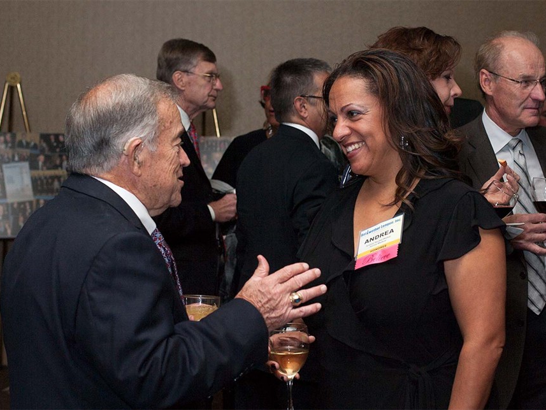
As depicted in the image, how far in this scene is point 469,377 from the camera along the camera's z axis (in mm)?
1721

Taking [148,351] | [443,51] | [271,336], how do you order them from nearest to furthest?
[148,351], [271,336], [443,51]

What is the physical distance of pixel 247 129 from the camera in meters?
5.92

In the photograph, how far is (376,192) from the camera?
2000mm

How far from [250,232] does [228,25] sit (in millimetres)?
3226

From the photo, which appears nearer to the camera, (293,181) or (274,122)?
(293,181)

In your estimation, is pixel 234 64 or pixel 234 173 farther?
pixel 234 64

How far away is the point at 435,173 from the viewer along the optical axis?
6.25ft

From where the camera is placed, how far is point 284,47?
5.82 m

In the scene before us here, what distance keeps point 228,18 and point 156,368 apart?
4.82 meters

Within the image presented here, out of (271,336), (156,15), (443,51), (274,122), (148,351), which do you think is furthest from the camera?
(156,15)

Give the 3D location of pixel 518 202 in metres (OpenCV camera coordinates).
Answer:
(0.89, -0.01, 2.47)

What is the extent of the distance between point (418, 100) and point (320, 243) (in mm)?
508

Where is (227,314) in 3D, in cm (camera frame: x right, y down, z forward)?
(-10, 24, 151)

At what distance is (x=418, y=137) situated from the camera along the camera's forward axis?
1.89m

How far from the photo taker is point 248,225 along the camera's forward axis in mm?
3030

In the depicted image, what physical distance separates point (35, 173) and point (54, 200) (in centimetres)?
395

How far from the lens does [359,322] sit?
6.10 ft

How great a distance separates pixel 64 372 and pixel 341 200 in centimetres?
101

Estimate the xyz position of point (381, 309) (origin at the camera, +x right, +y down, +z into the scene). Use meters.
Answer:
(0.28, 0.27, 1.78)

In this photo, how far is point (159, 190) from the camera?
1.63 metres

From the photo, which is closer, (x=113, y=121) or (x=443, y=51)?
(x=113, y=121)

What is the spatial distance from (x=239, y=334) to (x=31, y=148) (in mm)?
4294
